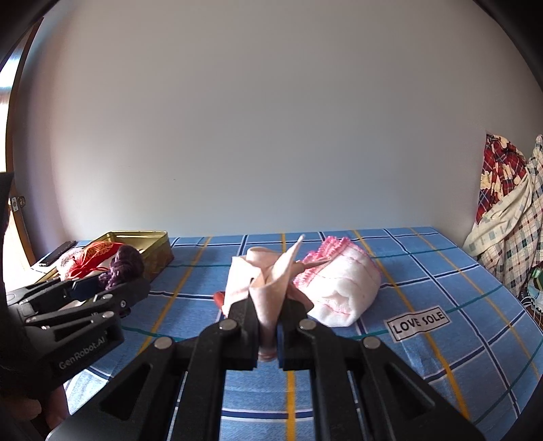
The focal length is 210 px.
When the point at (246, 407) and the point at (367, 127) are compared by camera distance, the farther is the point at (367, 127).
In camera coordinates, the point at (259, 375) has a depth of 153 mm.
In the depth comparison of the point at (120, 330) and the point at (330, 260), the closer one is the point at (120, 330).
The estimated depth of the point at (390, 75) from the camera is 292 mm.
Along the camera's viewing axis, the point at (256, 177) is 403 mm out.
